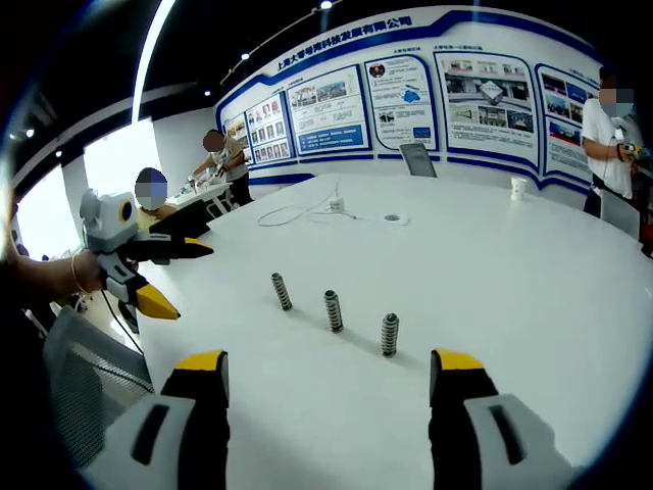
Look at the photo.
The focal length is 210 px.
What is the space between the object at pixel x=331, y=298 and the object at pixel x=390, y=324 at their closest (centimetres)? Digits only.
5.6
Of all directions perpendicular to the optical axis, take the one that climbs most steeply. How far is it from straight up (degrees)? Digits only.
27
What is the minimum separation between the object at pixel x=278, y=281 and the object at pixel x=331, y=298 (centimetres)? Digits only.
7.2
